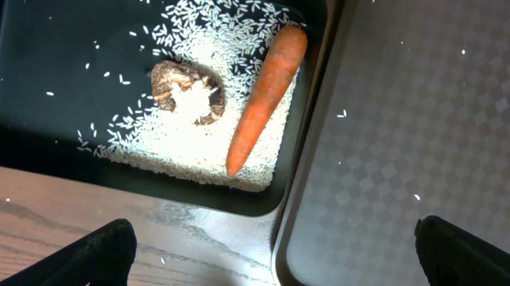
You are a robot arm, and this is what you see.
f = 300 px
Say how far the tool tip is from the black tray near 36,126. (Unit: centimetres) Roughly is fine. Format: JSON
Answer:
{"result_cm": 26}
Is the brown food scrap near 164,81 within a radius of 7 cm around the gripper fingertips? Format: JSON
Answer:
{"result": false}
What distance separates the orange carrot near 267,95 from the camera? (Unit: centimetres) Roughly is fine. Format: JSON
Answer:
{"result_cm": 24}
